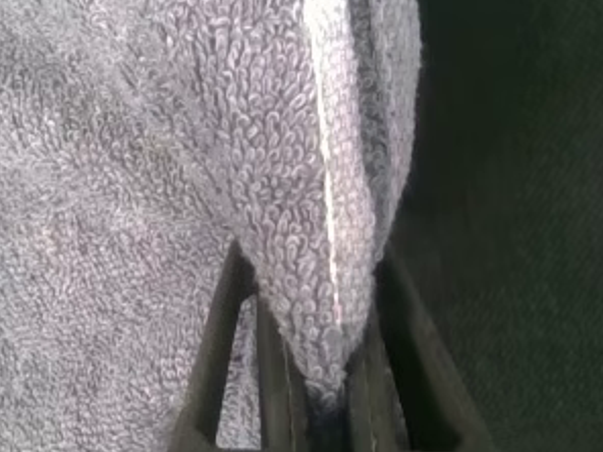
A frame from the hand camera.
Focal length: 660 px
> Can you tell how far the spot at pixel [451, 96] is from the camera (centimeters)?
Somewhere near 18 cm.
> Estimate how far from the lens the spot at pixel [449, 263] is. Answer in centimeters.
Depth: 18 cm.
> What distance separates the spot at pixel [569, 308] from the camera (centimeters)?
The camera is 18 cm from the spot at pixel [569, 308].
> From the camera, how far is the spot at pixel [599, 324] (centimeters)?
Roughly 18 cm.
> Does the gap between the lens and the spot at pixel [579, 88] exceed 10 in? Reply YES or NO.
NO
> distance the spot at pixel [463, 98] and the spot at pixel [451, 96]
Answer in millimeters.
3 mm
